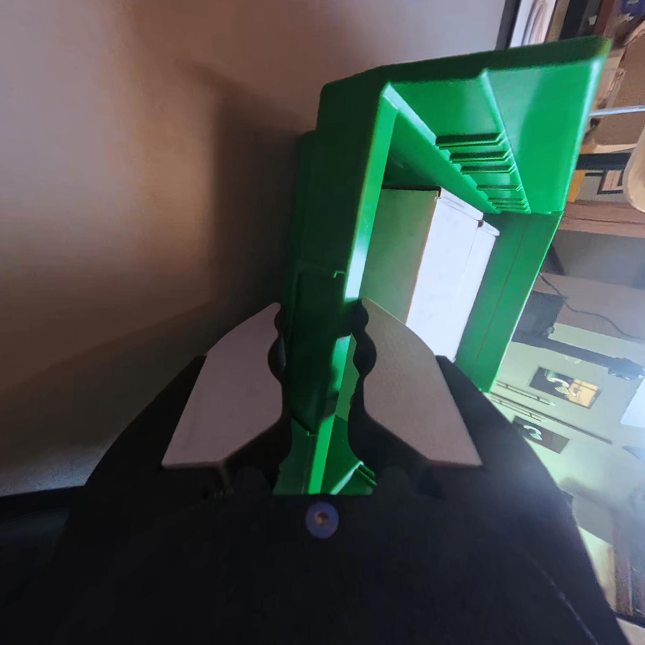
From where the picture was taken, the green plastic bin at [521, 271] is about 28.9 centimetres away.
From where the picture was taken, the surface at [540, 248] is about 27.7 centimetres away.
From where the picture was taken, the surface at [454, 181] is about 16.2 centimetres away.
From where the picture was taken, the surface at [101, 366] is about 9.8 centimetres away.
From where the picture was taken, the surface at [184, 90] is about 9.1 centimetres away.
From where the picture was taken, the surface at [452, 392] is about 8.0 centimetres away.
